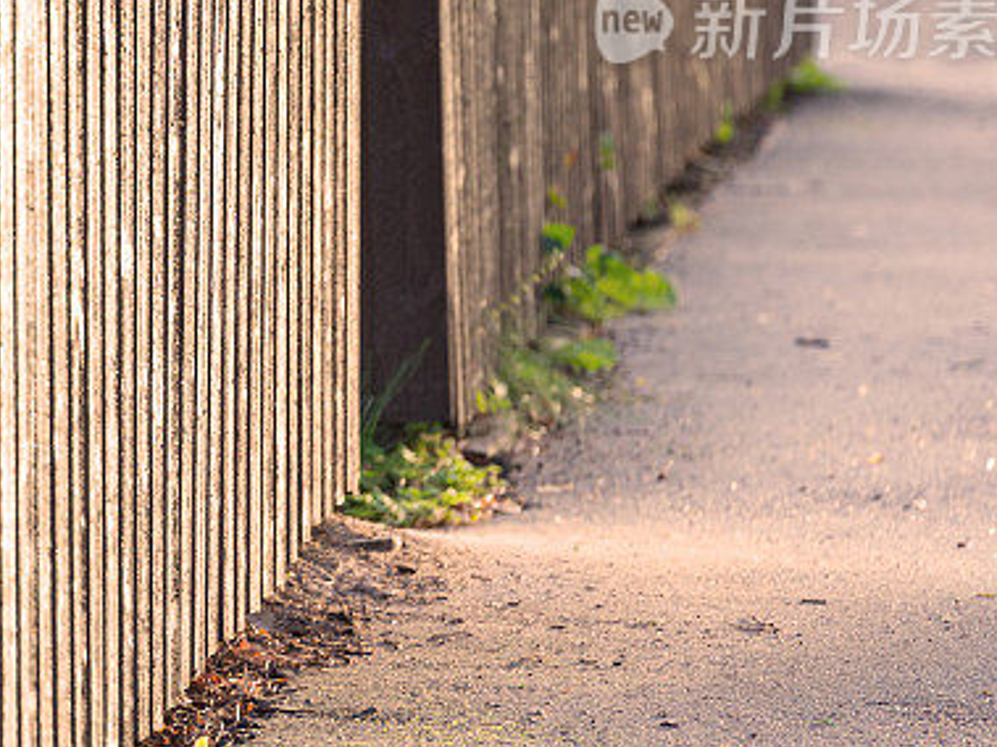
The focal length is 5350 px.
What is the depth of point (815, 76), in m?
20.219
